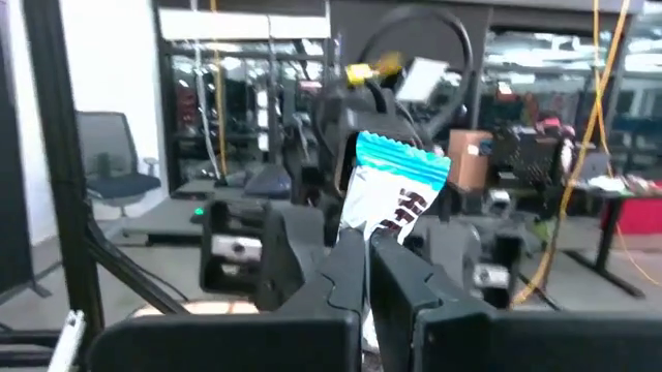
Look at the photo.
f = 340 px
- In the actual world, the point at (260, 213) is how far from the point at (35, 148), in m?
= 3.37
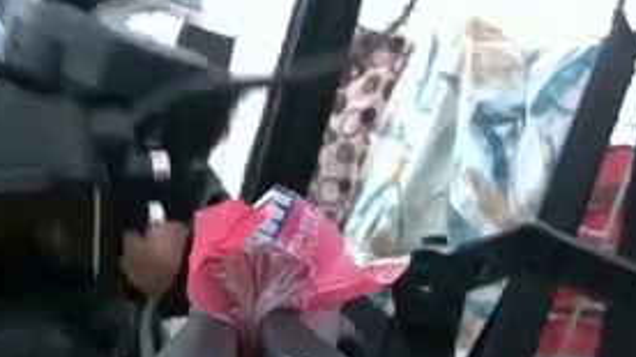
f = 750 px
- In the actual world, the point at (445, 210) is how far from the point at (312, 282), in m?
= 2.52
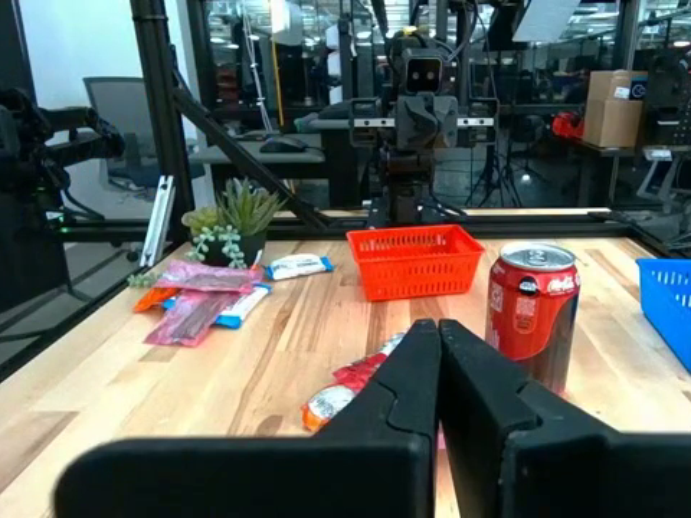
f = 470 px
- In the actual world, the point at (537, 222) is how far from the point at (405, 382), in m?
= 0.79
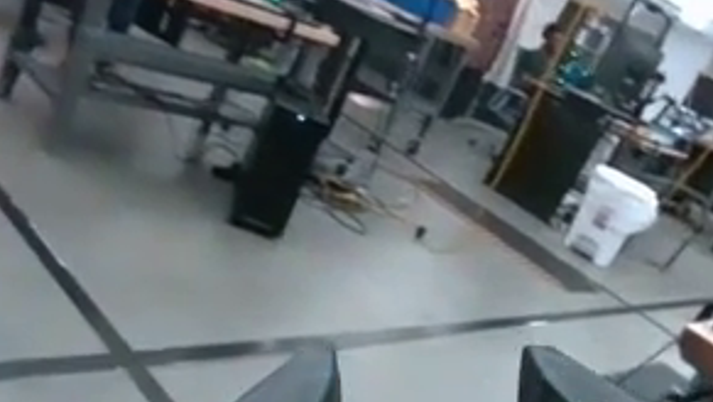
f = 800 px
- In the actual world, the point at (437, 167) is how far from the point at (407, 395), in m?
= 3.52
